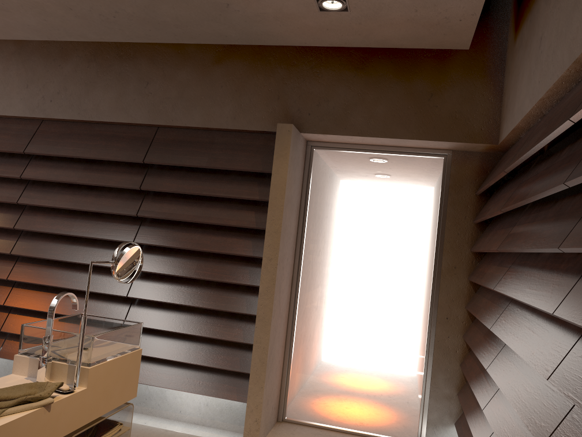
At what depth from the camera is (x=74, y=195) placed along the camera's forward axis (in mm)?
3747

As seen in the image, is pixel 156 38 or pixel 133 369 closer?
pixel 133 369

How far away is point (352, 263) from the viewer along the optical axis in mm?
3594

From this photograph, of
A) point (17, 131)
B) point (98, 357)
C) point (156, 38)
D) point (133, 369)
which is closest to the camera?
point (98, 357)

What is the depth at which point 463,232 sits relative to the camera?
342 centimetres

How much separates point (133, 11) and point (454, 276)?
8.52 feet

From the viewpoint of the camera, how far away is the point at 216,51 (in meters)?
3.61

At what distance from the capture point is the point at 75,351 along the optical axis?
206 cm

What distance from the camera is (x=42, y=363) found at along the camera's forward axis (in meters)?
2.02

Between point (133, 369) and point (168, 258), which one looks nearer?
point (133, 369)

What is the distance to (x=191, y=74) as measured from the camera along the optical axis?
11.9 ft

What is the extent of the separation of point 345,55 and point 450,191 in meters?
1.15

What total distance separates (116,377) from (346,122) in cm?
209

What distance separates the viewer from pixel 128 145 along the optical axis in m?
3.69

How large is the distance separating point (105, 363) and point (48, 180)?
6.86 ft

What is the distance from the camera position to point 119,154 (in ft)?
12.0

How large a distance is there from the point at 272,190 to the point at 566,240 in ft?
6.47

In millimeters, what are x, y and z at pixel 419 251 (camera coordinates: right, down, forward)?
(876, 225, 3502)

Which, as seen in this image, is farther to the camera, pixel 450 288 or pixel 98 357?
pixel 450 288

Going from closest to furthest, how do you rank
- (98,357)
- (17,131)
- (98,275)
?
(98,357)
(98,275)
(17,131)

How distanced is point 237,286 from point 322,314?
0.64 m

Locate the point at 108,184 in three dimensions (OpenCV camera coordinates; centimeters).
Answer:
(-130, -24, 364)

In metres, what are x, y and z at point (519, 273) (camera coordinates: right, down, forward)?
(0.96, 0.23, 2.16)
